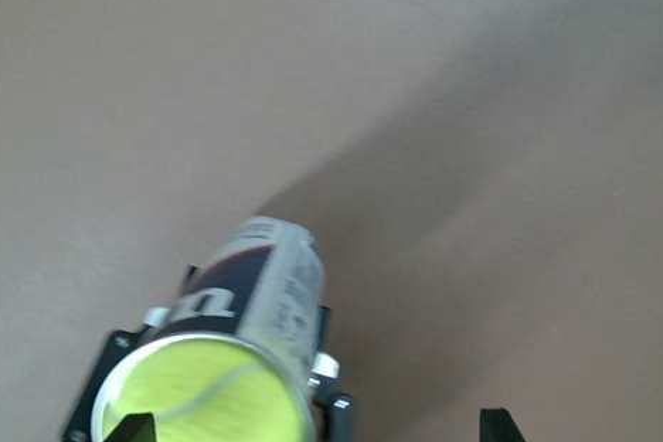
> For avoiding the can seen at (218, 373), which lateral direction is correct for the gripper?
right
> Based on the image, should the gripper go left or right to approach the fuzzy yellow-green tennis ball seen at (231, 422)?
left
> moving the gripper 4 cm forward: do the fingertips end up past the can seen at (218, 373)? Write 1 for yes and 0 for no.
1
> down or up in the image to keep the gripper away from the fuzzy yellow-green tennis ball seen at (231, 422)?
up
